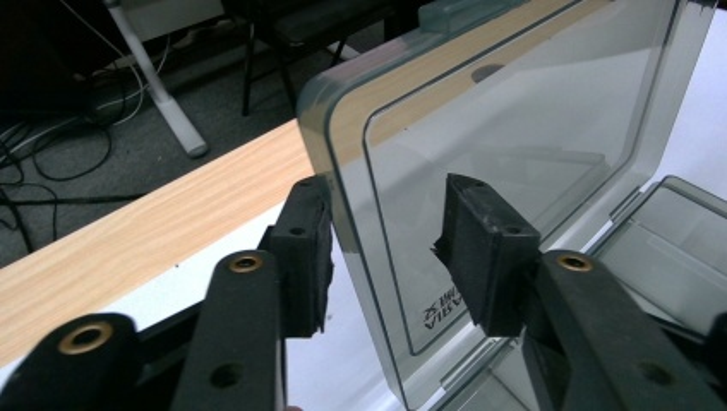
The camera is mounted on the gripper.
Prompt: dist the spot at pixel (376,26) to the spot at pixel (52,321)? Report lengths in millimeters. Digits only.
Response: 1812

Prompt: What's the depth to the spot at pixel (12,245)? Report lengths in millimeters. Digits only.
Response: 1060

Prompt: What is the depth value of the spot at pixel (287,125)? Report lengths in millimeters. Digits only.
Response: 352

